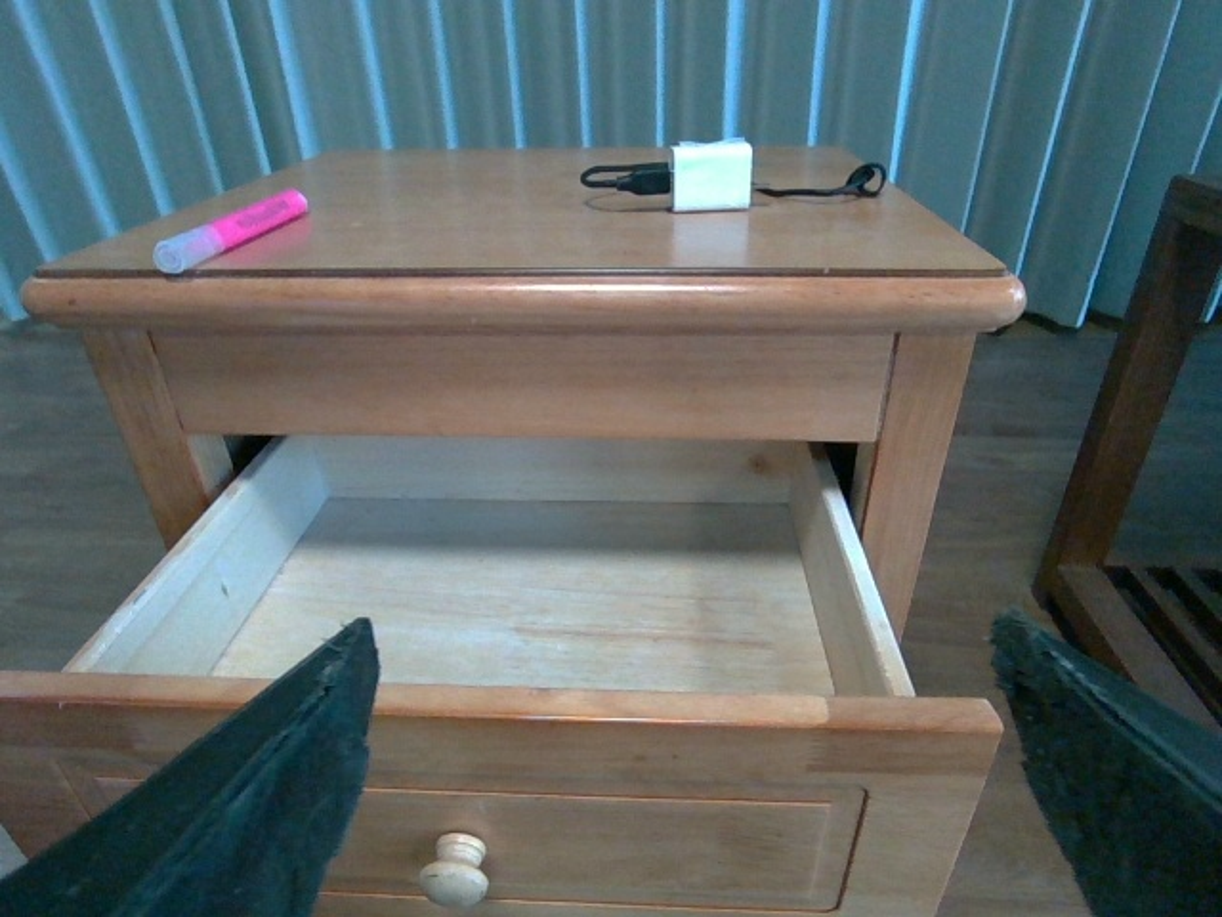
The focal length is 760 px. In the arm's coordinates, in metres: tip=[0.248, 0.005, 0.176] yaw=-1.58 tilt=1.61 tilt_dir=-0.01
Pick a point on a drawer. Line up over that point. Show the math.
Drawer: pixel (571, 703)
Going straight down, the gripper lands: below the picture
Error right in the picture: about -0.026 m
Error up in the picture: about 0.107 m
Picture right, in the arm's axes = (cos(yaw), sin(yaw)) = (cos(-1.58), sin(-1.58)) = (-0.009, -1.000)
Picture up, in the arm's axes = (-sin(yaw), cos(yaw)) = (1.000, -0.009)
Move = error right * picture right + error up * picture up = -0.026 * (-0.009, -1.000) + 0.107 * (1.000, -0.009) = (0.107, 0.025) m
Goal = tip + move = (0.248, 0.005) + (0.107, 0.025) = (0.355, 0.030) m
Distance to move = sqrt(0.107^2 + 0.025^2) = 0.110 m
Already lined up (within 0.02 m)? 0.110 >= 0.02, so no
